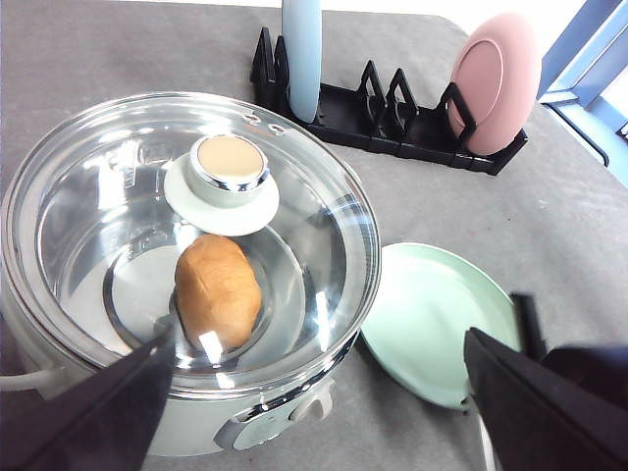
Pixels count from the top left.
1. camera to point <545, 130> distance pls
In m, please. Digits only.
0.920
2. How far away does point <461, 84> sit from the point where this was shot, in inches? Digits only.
27.6
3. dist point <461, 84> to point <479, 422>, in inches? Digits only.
19.5
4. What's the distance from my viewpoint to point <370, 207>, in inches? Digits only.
14.2
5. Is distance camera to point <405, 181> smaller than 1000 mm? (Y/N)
Y
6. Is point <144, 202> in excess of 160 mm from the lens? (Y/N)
Y
